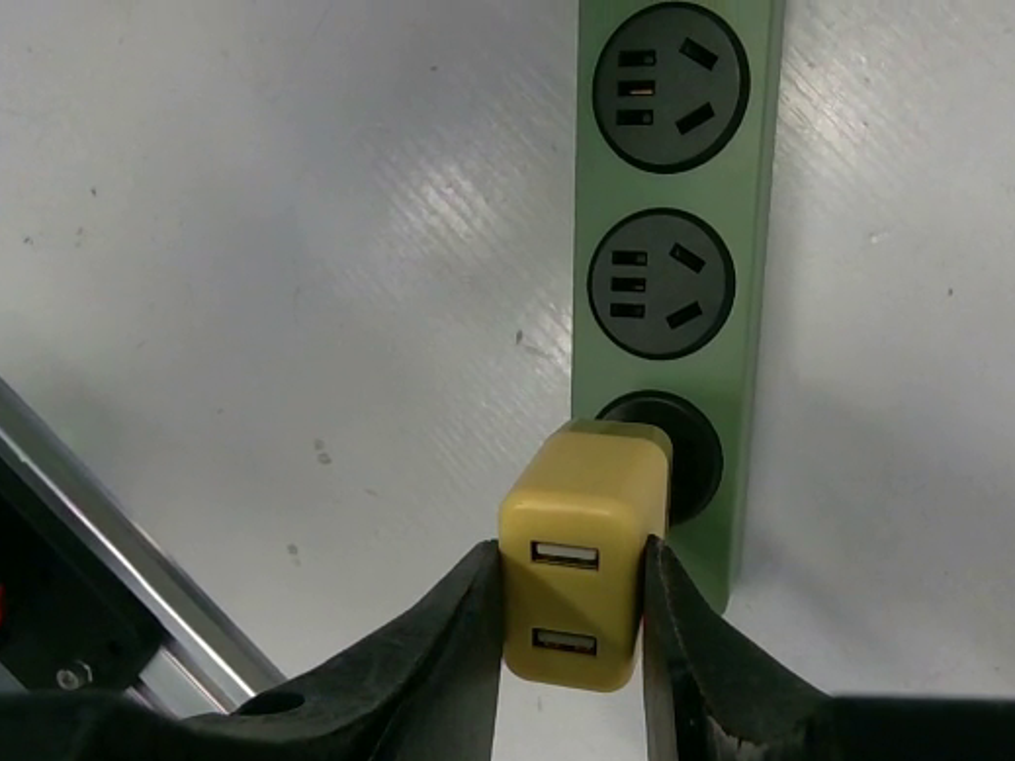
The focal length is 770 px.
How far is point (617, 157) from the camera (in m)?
0.18
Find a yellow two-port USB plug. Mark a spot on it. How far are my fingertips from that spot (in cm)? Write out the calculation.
Where the fingertips would meet: at (572, 561), depth ≈ 14.9 cm
Yellow two-port USB plug: at (581, 578), depth ≈ 13.3 cm
Ahead = object depth - fingertip depth = 13.3 - 14.9 = -1.6 cm
Right of the fingertips ≈ 0.2 cm
Down from the fingertips ≈ 0.1 cm
Distance = √(ahead² + right² + down²) = √((-1.6)² + 0.2² + 0.1²) = 1.6 cm
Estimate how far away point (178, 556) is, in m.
0.29
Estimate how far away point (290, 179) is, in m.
0.24
